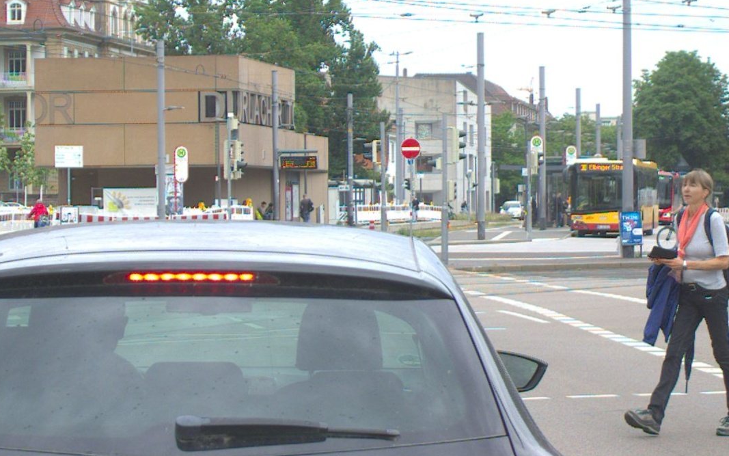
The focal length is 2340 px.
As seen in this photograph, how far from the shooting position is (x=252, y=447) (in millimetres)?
4324

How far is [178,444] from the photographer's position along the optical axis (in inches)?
176

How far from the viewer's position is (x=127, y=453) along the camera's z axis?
14.2 ft

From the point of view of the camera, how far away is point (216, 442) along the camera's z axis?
434 centimetres

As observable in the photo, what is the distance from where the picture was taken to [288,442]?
437 centimetres

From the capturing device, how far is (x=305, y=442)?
4433 millimetres

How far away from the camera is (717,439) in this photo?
15.7 m

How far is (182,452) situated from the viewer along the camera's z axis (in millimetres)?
4330

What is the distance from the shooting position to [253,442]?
4337mm
